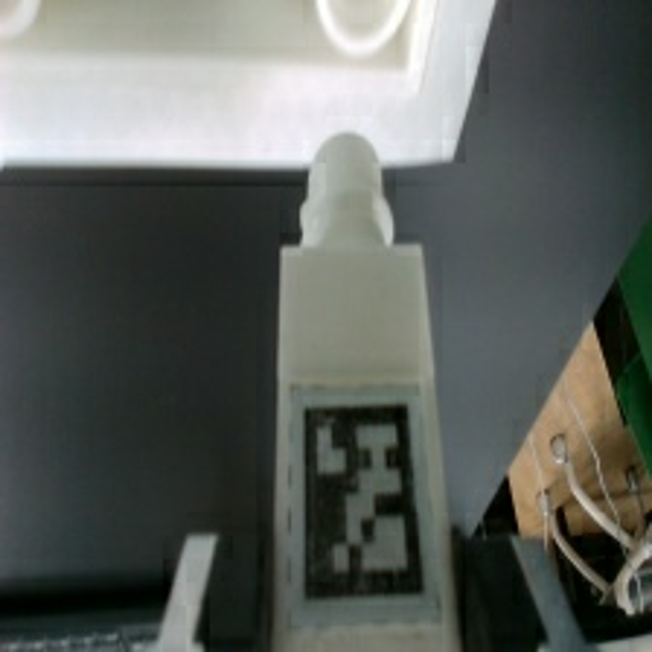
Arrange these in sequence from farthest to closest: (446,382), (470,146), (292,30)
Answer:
(446,382) → (470,146) → (292,30)

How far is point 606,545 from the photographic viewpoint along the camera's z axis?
2339 millimetres

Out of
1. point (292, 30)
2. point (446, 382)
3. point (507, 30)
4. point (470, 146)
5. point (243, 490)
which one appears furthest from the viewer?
point (243, 490)

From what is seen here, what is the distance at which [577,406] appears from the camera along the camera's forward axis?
6.106ft

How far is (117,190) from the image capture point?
8.52 inches

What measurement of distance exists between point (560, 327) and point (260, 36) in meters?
0.244

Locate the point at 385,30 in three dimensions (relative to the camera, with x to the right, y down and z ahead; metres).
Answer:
(0.019, -0.057, 0.161)

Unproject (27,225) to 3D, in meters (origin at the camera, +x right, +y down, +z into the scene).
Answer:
(-0.145, -0.026, 0.220)

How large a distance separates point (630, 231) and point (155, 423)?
0.309 m

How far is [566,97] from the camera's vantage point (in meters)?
0.221

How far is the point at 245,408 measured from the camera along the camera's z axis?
320mm

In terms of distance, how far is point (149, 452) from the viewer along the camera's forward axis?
13.07 inches

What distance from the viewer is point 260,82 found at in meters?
0.165

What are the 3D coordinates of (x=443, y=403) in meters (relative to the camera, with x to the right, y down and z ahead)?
(0.085, 0.035, 0.345)

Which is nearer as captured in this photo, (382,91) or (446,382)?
(382,91)

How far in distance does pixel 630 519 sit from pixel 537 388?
2392 mm

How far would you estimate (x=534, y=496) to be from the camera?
215.1 centimetres

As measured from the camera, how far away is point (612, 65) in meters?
0.215

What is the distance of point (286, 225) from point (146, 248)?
0.072m

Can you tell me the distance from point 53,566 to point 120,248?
261 mm

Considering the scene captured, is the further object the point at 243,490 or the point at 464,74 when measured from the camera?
the point at 243,490

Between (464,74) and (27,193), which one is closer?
(464,74)

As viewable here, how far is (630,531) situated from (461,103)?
2637 mm
